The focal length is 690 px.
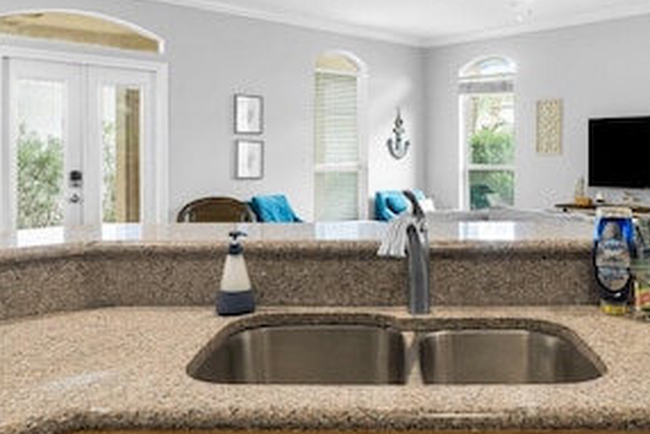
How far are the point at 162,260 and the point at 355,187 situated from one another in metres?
5.85

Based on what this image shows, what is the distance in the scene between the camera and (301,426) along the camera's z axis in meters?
1.08

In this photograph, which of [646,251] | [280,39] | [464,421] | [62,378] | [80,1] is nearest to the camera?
[464,421]

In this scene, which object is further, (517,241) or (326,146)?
(326,146)

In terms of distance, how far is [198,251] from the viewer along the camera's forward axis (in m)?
1.79

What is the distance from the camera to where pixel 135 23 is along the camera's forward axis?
5.76 meters

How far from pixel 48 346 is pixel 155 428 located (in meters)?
0.46

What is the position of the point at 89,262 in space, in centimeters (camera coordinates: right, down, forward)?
(-58, 11, 182)

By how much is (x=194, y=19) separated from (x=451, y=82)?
309cm

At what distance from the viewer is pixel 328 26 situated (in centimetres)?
699

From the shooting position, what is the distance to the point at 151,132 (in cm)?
587

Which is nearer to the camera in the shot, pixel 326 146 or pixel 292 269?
pixel 292 269

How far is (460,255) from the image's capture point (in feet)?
5.63

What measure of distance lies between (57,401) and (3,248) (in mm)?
666

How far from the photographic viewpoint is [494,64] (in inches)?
291

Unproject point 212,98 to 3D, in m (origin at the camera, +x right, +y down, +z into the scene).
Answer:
(-0.98, -1.06, 6.22)

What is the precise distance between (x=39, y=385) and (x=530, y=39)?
6602 mm

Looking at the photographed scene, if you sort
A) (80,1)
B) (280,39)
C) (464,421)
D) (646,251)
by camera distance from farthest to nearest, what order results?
(280,39) → (80,1) → (646,251) → (464,421)

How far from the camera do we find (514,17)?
21.2 feet

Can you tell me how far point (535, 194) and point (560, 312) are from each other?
221 inches

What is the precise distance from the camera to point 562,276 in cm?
169

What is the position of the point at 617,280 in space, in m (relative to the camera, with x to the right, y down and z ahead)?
(0.68, 0.15, 1.57)

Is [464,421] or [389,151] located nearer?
[464,421]
